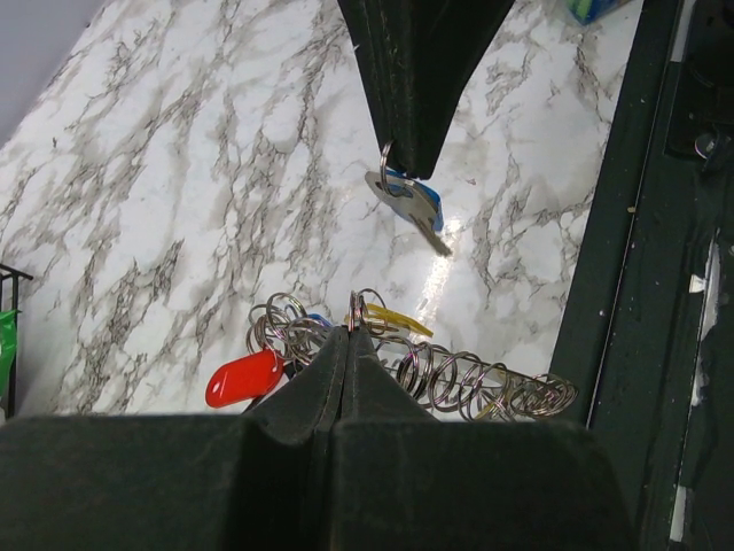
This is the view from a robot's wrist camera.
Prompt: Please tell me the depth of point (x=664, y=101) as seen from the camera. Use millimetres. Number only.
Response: 423

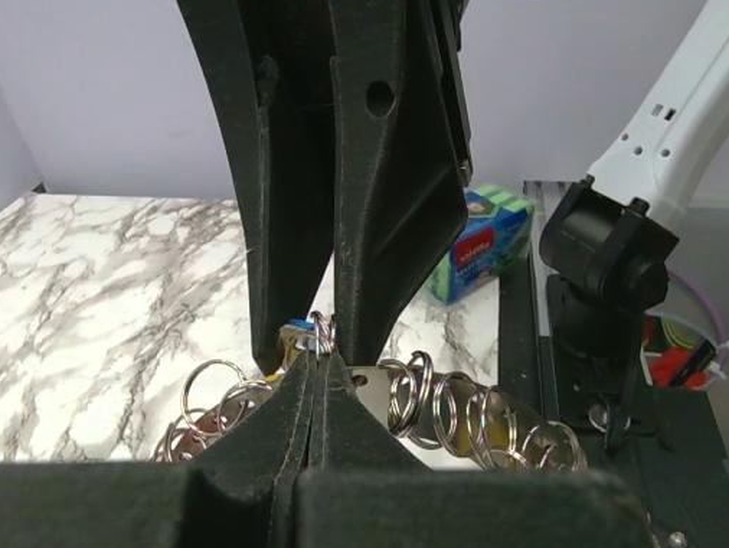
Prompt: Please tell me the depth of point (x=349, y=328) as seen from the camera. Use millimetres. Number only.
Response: 157

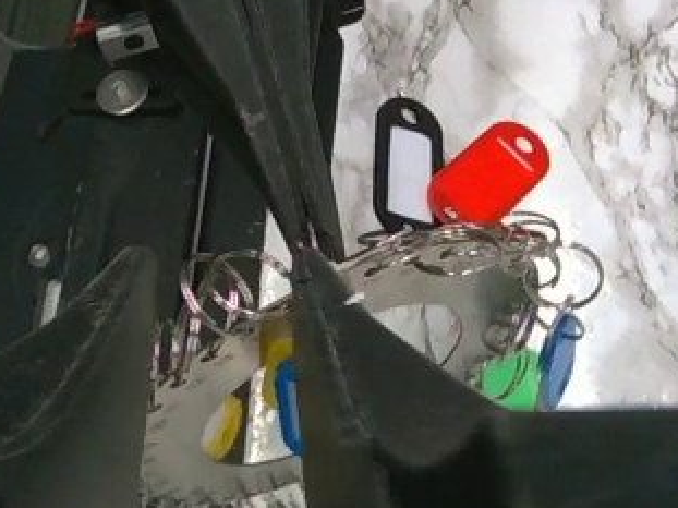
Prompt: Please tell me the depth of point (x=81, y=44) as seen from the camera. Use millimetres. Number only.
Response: 480

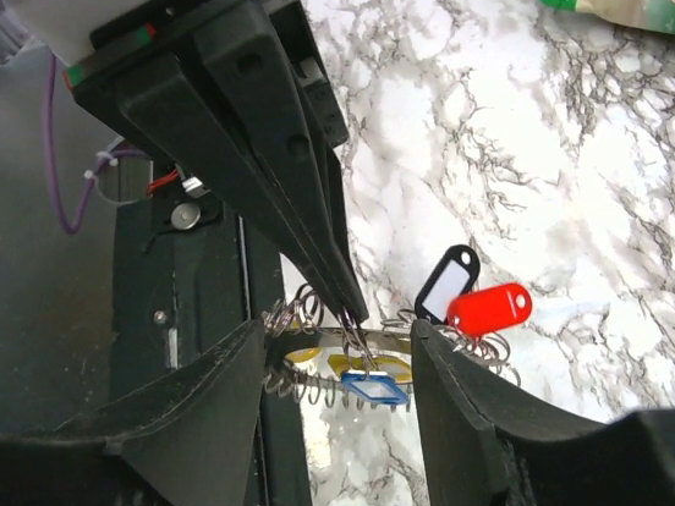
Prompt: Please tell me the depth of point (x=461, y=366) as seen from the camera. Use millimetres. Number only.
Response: 101

